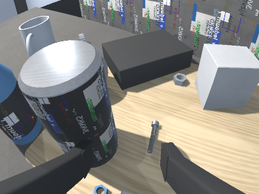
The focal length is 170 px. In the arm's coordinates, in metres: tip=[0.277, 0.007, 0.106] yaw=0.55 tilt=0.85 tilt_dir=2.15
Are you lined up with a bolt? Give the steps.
Bolt: pixel (153, 136)
Spot straight below the gripper: (130, 175)
Offset right in the picture ≈ 0.025 m
Offset up in the picture ≈ 0.047 m
Picture right, in the arm's axes = (cos(yaw), sin(yaw)) = (cos(0.55), sin(0.55)) = (0.853, 0.523)
Picture up, in the arm's axes = (-sin(yaw), cos(yaw)) = (-0.523, 0.853)
Move = offset right · picture right + offset up · picture up = 0.025 · (0.853, 0.523) + 0.047 · (-0.523, 0.853) = (-0.003, 0.053) m
Target = tip + move = (0.277, 0.007) + (-0.003, 0.053) = (0.274, 0.060) m
Distance to move = √((-0.003)² + 0.053²) = 0.053 m
Lined up (within 0.02 m)? 0.053 ≥ 0.02, so no
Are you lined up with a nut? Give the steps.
Nut: pixel (97, 188)
Spot straight below the gripper: (130, 175)
Offset right in the picture ≈ -0.033 m
Offset up in the picture ≈ -0.017 m
Picture right, in the arm's axes = (cos(yaw), sin(yaw)) = (cos(0.55), sin(0.55)) = (0.853, 0.523)
Picture up, in the arm's axes = (-sin(yaw), cos(yaw)) = (-0.523, 0.853)
Move = offset right · picture right + offset up · picture up = -0.033 · (0.853, 0.523) + (-0.017) · (-0.523, 0.853) = (-0.019, -0.032) m
Target = tip + move = (0.277, 0.007) + (-0.019, -0.032) = (0.258, -0.025) m
Distance to move = √((-0.019)² + (-0.032)²) = 0.037 m
Lined up (within 0.02 m)? 0.037 ≥ 0.02, so no
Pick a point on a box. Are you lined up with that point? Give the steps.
Box: pixel (226, 76)
Spot straight below the gripper: (130, 175)
Offset right in the picture ≈ 0.116 m
Offset up in the picture ≈ 0.090 m
Picture right, in the arm's axes = (cos(yaw), sin(yaw)) = (cos(0.55), sin(0.55)) = (0.853, 0.523)
Picture up, in the arm's axes = (-sin(yaw), cos(yaw)) = (-0.523, 0.853)
Move = offset right · picture right + offset up · picture up = 0.116 · (0.853, 0.523) + 0.090 · (-0.523, 0.853) = (0.052, 0.137) m
Target = tip + move = (0.277, 0.007) + (0.052, 0.137) = (0.329, 0.144) m
Distance to move = √(0.052² + 0.137²) = 0.147 m
Lined up (within 0.02 m)? 0.147 ≥ 0.02, so no
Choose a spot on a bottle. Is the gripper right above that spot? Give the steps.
Bottle: pixel (3, 97)
Spot straight below the gripper: (130, 175)
Offset right in the picture ≈ -0.132 m
Offset up in the picture ≈ 0.037 m
Picture right, in the arm's axes = (cos(yaw), sin(yaw)) = (cos(0.55), sin(0.55)) = (0.853, 0.523)
Picture up, in the arm's axes = (-sin(yaw), cos(yaw)) = (-0.523, 0.853)
Move = offset right · picture right + offset up · picture up = -0.132 · (0.853, 0.523) + 0.037 · (-0.523, 0.853) = (-0.132, -0.037) m
Target = tip + move = (0.277, 0.007) + (-0.132, -0.037) = (0.145, -0.030) m
Distance to move = √((-0.132)² + (-0.037)²) = 0.137 m
Lined up (within 0.02 m)? 0.137 ≥ 0.02, so no
